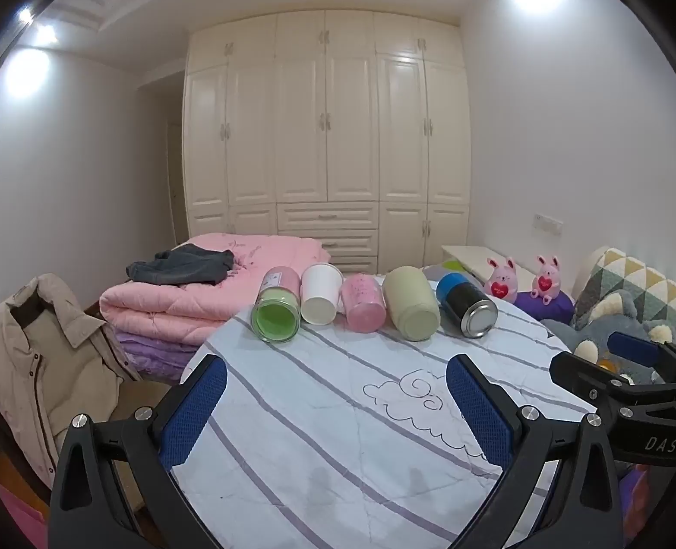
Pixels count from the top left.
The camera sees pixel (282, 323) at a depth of 35 cm.
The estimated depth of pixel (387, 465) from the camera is 18 cm.
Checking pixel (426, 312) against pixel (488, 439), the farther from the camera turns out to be pixel (426, 312).
